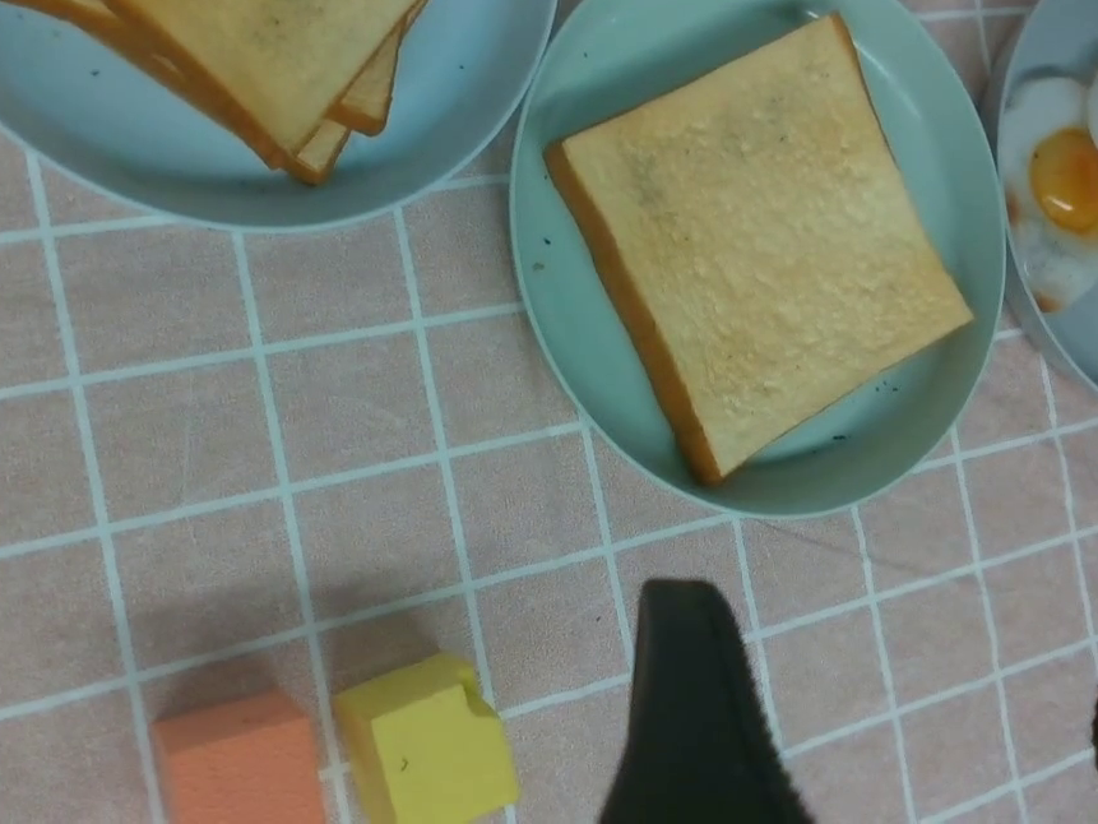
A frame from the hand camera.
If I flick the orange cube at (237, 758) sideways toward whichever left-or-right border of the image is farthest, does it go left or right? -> right
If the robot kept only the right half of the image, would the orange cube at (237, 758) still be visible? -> no
